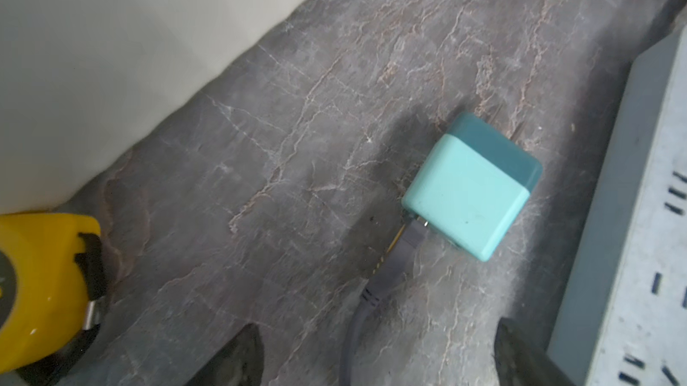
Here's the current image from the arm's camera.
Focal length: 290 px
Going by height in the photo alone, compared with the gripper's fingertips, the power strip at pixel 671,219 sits higher.
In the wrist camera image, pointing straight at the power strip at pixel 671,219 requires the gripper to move up.
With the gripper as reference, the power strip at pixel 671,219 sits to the right.
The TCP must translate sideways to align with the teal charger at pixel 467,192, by 1.4 in to the right.
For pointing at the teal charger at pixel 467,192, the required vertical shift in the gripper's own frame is up.
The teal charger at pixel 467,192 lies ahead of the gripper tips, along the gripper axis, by 1.5 in.
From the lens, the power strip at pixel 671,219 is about 4.5 in away.
